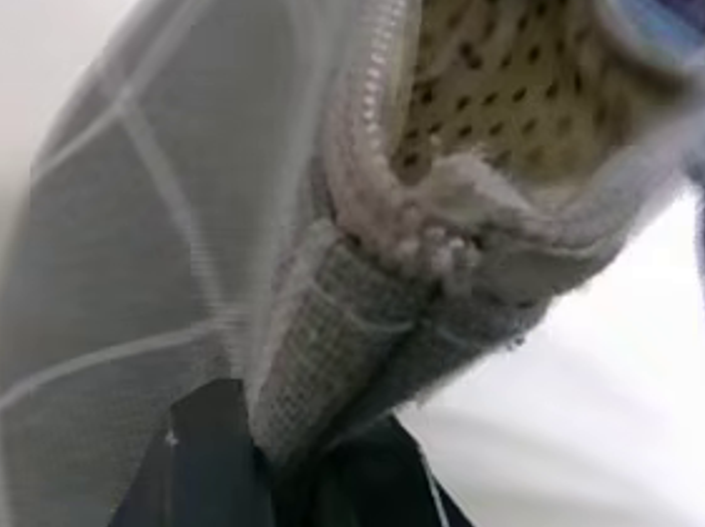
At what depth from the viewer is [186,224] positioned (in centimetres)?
12.1

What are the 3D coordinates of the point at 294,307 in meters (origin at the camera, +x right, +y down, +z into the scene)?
(-0.004, 0.003, 0.067)

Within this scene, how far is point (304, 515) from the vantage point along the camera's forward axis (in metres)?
0.072

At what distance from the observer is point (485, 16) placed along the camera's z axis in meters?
0.083

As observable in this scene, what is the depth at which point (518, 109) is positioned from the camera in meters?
0.081

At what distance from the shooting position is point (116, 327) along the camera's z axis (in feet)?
0.394

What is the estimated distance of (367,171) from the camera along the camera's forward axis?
0.204 feet

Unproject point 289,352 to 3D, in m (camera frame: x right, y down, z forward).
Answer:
(-0.004, 0.006, 0.069)

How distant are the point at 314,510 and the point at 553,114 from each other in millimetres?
35

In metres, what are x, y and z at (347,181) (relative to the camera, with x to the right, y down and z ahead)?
(0.000, -0.005, 0.062)

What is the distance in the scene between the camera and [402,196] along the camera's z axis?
6.2 centimetres

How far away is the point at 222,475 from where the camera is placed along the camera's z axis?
0.069 meters

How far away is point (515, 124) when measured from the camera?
8.1 centimetres
